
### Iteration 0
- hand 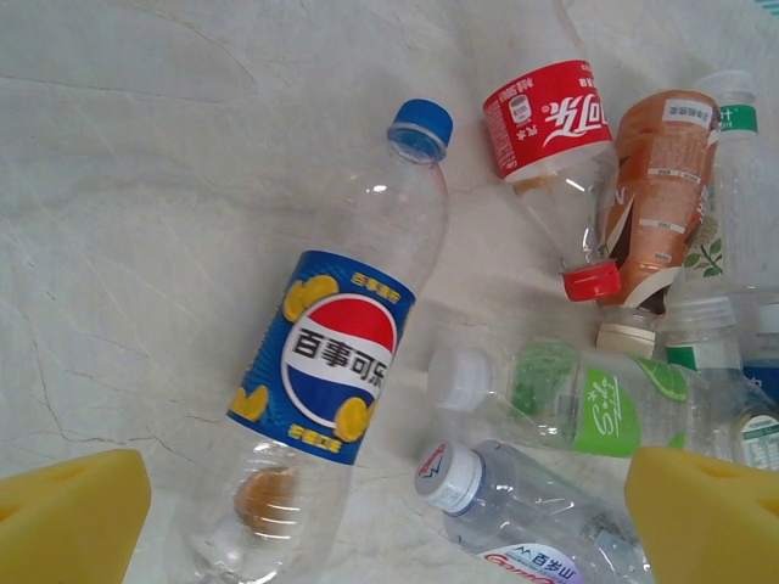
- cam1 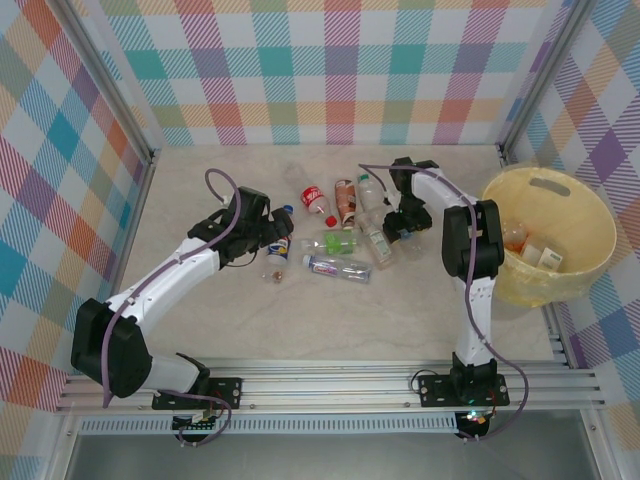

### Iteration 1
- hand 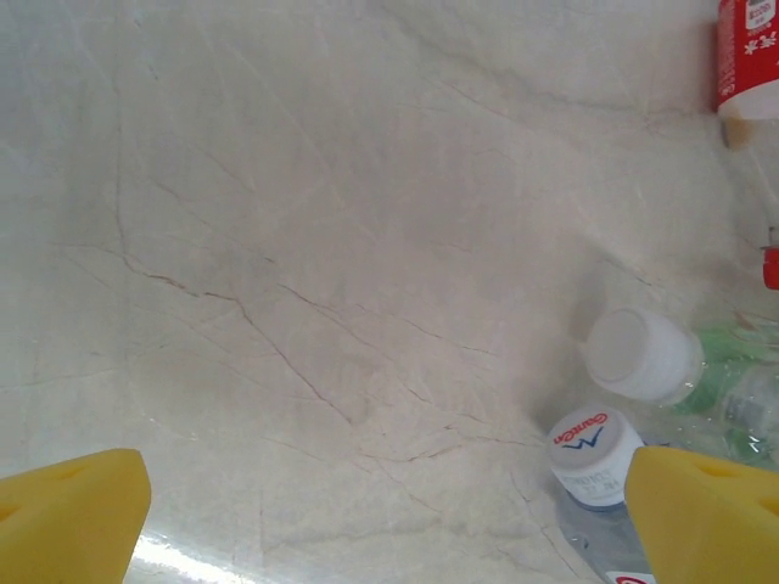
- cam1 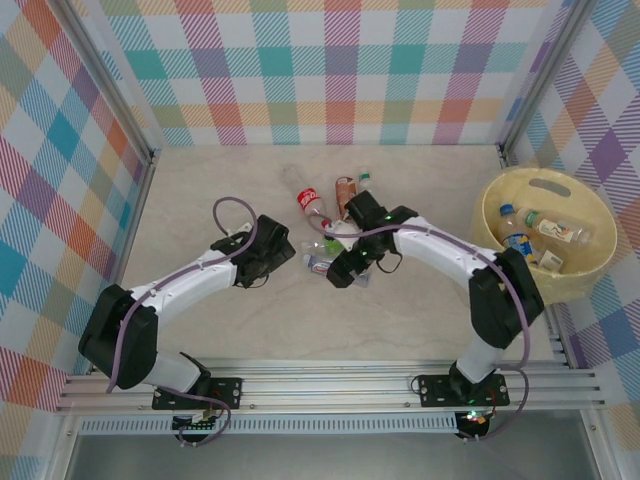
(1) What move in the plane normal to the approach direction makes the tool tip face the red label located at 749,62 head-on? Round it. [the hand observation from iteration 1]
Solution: 15 cm right, then 7 cm up
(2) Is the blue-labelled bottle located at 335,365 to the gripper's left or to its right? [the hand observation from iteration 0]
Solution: Left
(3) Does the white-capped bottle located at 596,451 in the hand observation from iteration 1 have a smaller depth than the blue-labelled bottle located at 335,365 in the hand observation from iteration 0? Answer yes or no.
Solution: Yes
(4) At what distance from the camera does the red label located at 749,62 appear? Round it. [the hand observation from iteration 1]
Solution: 19 cm
